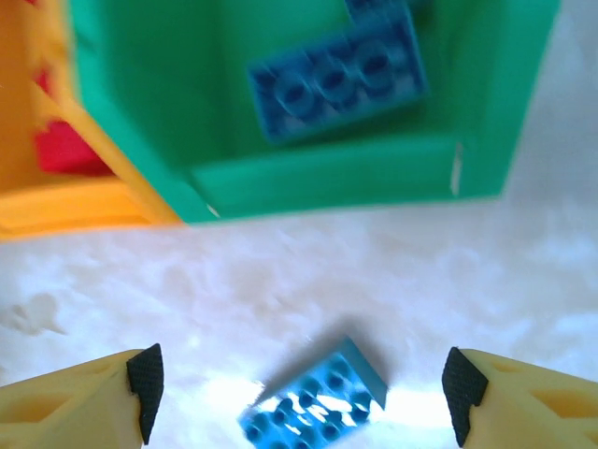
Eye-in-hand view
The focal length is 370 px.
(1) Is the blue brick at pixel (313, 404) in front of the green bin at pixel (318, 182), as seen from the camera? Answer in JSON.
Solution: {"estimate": false}
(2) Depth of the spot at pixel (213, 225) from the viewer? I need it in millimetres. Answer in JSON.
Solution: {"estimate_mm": 187}
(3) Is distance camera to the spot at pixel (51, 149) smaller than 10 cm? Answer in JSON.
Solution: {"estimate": false}
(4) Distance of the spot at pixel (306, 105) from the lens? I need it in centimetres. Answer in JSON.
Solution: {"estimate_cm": 14.4}
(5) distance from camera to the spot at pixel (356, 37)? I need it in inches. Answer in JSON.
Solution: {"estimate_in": 5.3}
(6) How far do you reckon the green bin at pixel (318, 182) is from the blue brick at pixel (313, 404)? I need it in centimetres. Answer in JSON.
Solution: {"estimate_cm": 9.6}
